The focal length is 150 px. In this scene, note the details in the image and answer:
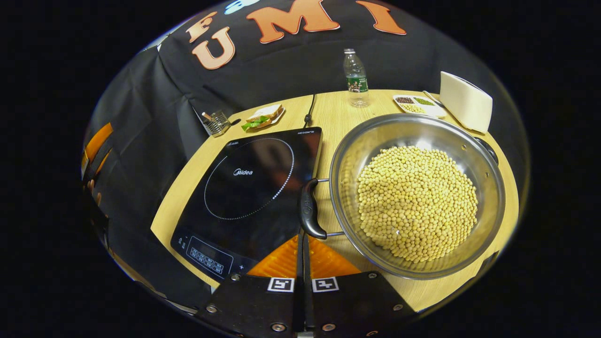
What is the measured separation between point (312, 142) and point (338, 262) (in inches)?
8.64

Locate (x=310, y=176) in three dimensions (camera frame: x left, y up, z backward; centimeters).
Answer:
(-1.3, -0.7, -21.4)

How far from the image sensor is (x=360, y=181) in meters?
0.216

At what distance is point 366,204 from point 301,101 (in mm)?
536

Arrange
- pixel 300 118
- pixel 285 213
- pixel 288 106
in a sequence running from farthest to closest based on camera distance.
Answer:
pixel 288 106
pixel 300 118
pixel 285 213

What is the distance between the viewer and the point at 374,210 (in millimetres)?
183

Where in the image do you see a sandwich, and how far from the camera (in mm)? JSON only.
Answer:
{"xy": [262, 117], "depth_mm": 428}

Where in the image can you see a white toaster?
(464,100)

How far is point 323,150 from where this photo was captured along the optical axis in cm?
31.6

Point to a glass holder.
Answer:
(216, 123)

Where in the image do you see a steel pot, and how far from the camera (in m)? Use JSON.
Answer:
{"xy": [347, 155], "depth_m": 0.206}

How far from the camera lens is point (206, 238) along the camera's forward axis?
18.1cm

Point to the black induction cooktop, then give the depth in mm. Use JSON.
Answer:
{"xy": [248, 187], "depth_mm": 231}

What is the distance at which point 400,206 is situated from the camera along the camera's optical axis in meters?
0.171

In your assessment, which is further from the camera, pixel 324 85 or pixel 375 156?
pixel 324 85

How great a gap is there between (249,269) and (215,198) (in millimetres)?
153

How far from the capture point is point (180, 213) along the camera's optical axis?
0.934 ft

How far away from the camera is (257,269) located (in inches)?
3.16

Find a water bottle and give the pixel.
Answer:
[356,77]

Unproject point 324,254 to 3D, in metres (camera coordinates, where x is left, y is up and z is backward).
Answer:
(-0.018, -0.074, -0.102)

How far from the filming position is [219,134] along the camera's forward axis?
52.5 centimetres

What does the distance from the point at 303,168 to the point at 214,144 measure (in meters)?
0.438

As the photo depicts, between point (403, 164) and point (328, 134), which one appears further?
point (328, 134)
